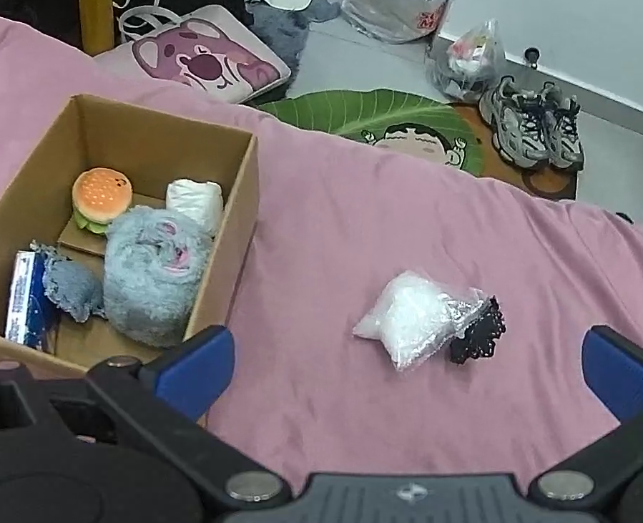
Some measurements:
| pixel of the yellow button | can't see any yellow button |
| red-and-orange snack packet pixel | no red-and-orange snack packet in view |
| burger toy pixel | (101,198) |
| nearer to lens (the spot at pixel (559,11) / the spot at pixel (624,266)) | the spot at pixel (624,266) |
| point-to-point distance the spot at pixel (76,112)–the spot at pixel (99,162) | 49 mm |
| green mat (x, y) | (387,119) |
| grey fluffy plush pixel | (155,283) |
